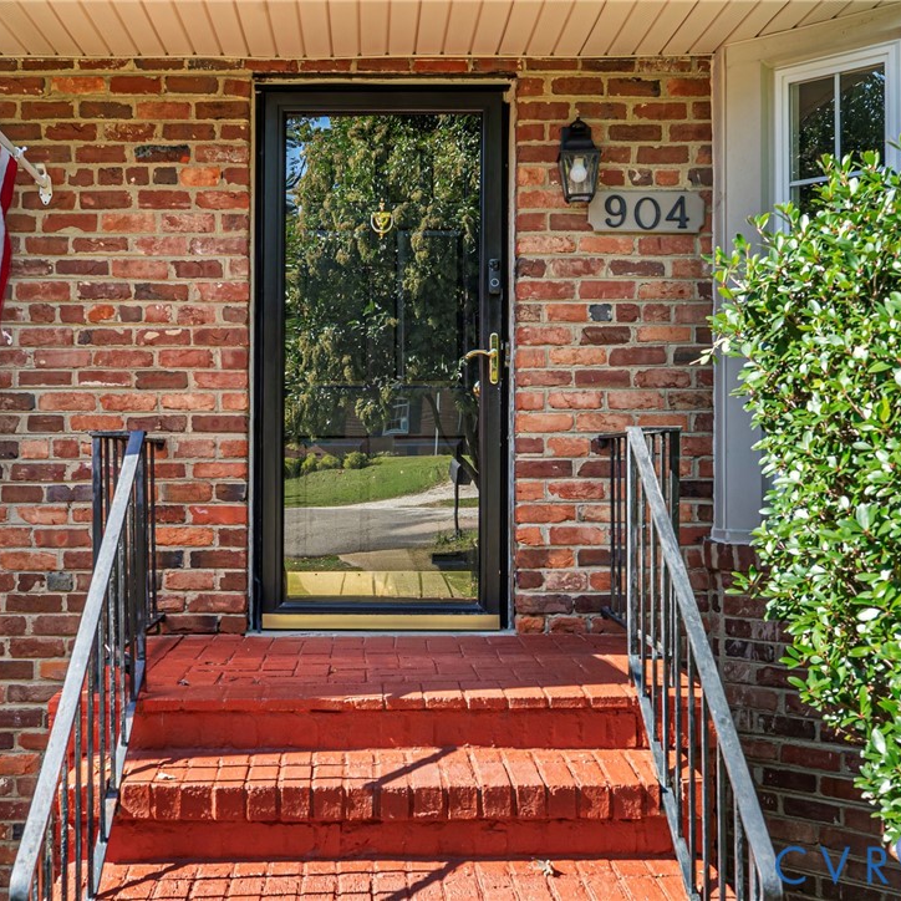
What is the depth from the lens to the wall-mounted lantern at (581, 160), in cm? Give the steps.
Opposite edges: (579, 117), (570, 203)
Real size across the view ~ 32.0 cm
Size in the image = sqrt((579 - 570)**2 + (203 - 117)**2) = 86 px
Focal length ~ 1280 px
Distance from the camera = focal length * real size / size in the image = 1280 * 32.0 / 86 = 476.3 cm
